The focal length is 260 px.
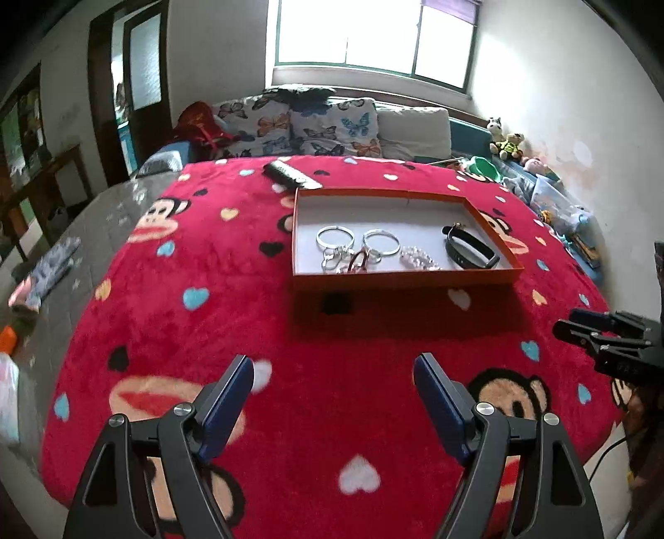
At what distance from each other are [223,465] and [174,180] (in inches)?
21.82

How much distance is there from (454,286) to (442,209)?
19.0 centimetres

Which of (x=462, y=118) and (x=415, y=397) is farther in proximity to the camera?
(x=462, y=118)

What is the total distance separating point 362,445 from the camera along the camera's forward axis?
0.542 ft

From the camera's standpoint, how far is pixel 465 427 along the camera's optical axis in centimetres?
6.4

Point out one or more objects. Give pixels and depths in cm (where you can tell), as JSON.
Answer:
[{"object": "red monkey-print blanket", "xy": [207, 299], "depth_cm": 24.9}, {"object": "black remote", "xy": [290, 174], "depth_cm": 43.2}, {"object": "black wristband", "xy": [471, 248], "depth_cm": 33.9}, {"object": "clear bead bracelet", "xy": [418, 257]}, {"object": "red cord", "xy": [357, 261]}]

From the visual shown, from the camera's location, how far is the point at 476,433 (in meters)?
0.06

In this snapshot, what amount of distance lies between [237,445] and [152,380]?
0.10 metres

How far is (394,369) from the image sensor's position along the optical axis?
0.21m

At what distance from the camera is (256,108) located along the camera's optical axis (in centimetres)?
131.0

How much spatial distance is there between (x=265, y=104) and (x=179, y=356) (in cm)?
171.2

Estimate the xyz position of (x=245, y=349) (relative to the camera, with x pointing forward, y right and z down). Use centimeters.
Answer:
(21.4, -7.7, 5.5)

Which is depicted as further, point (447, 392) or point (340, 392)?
point (340, 392)

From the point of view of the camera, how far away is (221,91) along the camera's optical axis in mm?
1310

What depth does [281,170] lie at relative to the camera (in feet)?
1.47

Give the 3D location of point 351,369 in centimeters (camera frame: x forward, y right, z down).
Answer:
(21.0, 1.6, 6.9)

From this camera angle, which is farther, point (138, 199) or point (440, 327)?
point (138, 199)

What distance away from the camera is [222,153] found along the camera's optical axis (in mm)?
1344
